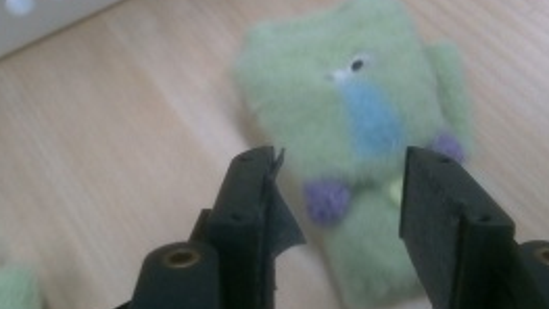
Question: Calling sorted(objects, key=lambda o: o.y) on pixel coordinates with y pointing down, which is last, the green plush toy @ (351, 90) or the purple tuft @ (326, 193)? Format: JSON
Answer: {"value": "the purple tuft"}

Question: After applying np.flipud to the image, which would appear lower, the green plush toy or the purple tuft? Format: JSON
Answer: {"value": "the green plush toy"}

